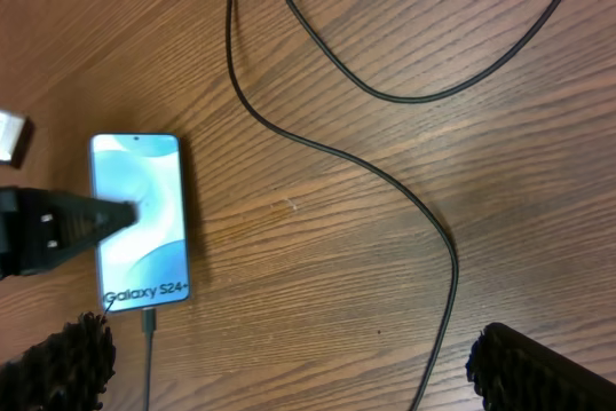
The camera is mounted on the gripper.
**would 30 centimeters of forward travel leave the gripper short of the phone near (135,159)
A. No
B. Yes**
A.

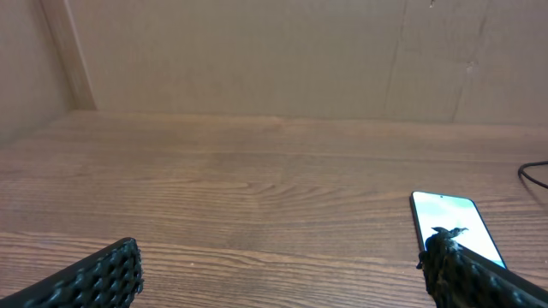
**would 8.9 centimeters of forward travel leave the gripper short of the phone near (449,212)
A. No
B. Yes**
B.

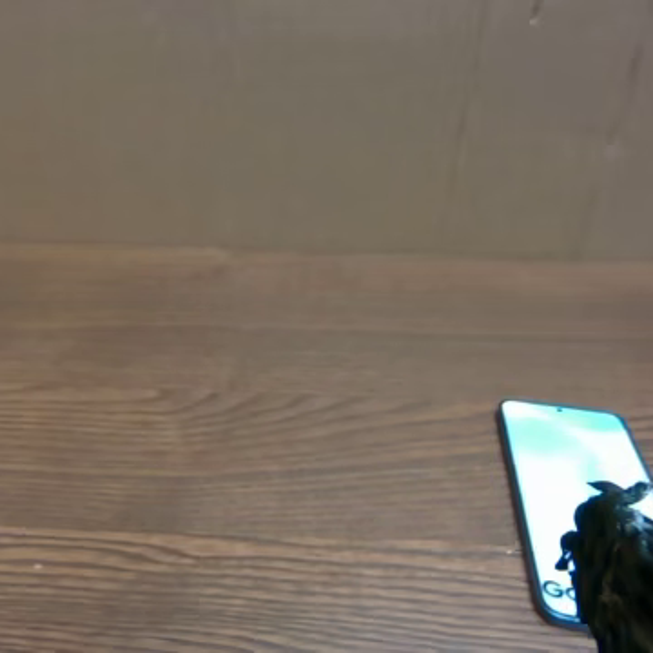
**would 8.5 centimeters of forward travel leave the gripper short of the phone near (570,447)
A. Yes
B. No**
A.

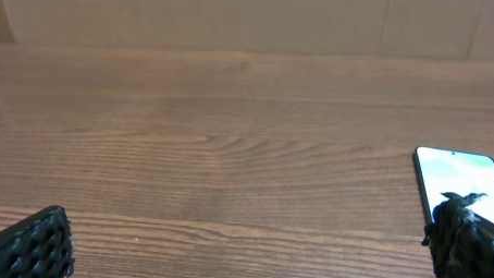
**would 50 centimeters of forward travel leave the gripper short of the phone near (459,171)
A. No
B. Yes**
A.

